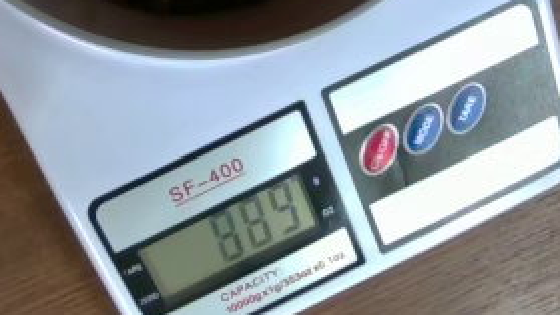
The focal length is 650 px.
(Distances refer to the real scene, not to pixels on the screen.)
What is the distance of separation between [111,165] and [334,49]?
0.07 metres

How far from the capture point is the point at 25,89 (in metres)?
0.17

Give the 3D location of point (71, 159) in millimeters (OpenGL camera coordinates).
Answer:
(-57, -1, -175)

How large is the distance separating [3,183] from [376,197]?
114 mm

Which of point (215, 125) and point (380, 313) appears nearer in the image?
point (215, 125)

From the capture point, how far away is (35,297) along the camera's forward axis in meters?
0.20

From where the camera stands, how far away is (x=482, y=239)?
0.23 m

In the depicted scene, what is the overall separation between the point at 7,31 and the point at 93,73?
0.02 m

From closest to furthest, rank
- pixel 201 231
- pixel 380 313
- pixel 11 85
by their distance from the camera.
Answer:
pixel 11 85 → pixel 201 231 → pixel 380 313

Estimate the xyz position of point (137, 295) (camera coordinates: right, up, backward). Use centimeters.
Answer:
(-4.2, -4.1, -18.9)

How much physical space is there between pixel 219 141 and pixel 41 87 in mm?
50

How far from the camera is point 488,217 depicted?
213 millimetres

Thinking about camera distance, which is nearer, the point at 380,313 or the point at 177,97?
the point at 177,97

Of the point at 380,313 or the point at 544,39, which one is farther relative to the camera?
the point at 380,313

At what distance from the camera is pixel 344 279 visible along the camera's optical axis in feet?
0.67

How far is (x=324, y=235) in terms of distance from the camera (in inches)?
7.85

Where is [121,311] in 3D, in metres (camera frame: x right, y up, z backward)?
(-0.047, -0.046, -0.189)

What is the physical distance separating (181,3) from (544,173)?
0.412 feet

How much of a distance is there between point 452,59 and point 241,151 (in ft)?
0.22

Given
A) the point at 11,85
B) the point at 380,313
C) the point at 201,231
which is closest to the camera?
the point at 11,85

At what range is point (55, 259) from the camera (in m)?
0.20

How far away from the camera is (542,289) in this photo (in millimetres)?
238

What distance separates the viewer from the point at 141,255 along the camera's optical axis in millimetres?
186
